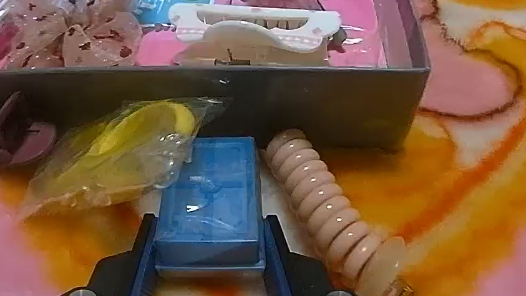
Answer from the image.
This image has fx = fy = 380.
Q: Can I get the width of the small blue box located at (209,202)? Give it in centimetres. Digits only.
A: 3.0
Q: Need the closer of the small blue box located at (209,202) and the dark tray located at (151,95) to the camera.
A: small blue box
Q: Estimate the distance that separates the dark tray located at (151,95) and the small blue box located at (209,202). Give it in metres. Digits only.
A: 0.046
